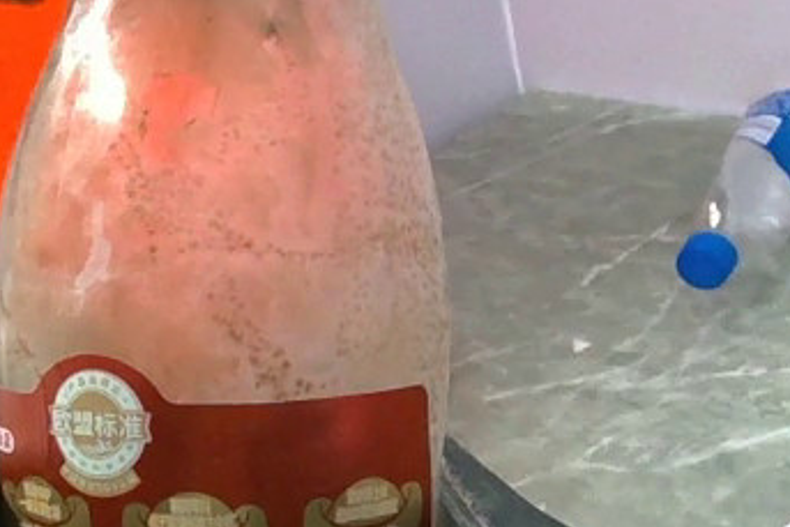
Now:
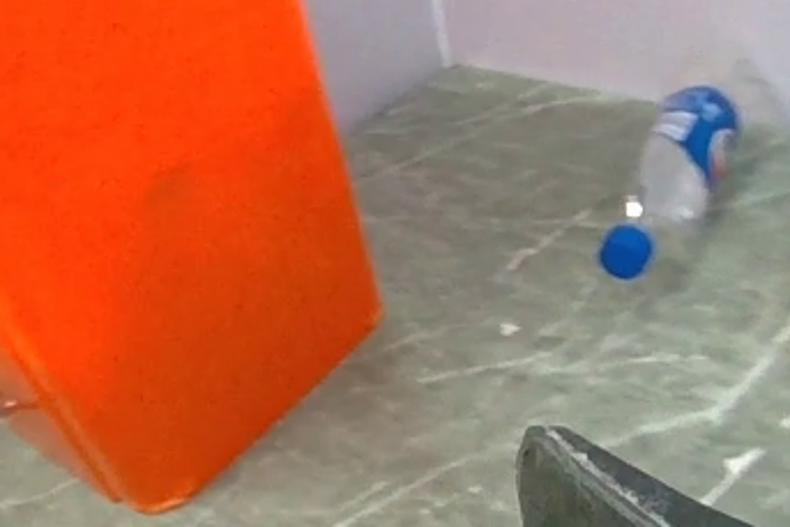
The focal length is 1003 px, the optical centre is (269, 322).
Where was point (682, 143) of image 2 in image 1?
[770, 147]
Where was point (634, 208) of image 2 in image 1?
[715, 215]
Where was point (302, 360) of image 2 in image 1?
hidden
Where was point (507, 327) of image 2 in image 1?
[579, 344]
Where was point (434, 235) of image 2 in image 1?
[503, 255]
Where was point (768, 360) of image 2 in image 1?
out of view
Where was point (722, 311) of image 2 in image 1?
out of view
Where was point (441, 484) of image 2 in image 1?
hidden
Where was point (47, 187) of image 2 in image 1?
hidden
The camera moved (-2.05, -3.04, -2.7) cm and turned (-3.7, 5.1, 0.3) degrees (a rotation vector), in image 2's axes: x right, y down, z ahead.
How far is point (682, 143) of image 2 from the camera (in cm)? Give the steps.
Same point in image 1: (770, 147)
Lens distortion: small
With the camera's turn undone = (770, 147) rotated by (3.7, -5.1, -0.3) degrees = (668, 85)
Parallax in y = 85 - 143 = -58 px
Pixels from centre = 85 - 322 = -237 px
Depth = (focal length * move down - pixels from centre * move ahead) / parallax = (1003 * (-3.04) - (-237) * (-2.7)) / (-58) = (-3049.12 - 639.9) / (-58) = -3689.02 / (-58) = 63.6 cm
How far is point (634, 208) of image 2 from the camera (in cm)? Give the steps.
Same point in image 1: (715, 215)
Lens distortion: small
With the camera's turn undone = (715, 215) rotated by (3.7, -5.1, -0.3) degrees = (615, 152)
Parallax in y = 152 - 208 = -56 px
Pixels from centre = 152 - 322 = -170 px
Depth = (focal length * move down - pixels from centre * move ahead) / parallax = (1003 * (-3.04) - (-170) * (-2.7)) / (-56) = (-3049.12 - 459) / (-56) = -3508.12 / (-56) = 62.6 cm
